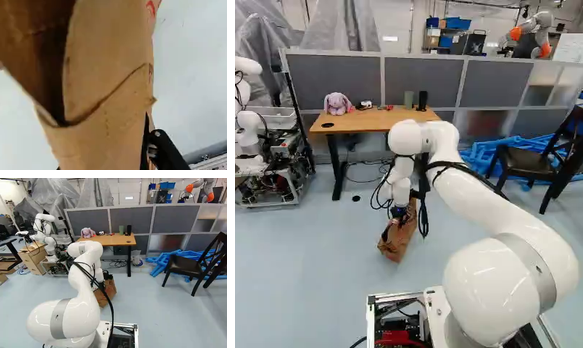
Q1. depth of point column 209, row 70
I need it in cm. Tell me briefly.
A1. I'd say 42.8 centimetres.

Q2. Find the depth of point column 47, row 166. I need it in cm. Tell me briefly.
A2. 66.0 centimetres, roughly.

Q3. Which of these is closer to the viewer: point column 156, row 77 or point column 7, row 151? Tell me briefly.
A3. Point column 156, row 77 is nearer the lens.

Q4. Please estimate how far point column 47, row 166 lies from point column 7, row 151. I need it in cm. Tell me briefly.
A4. Just about 16.7 centimetres.

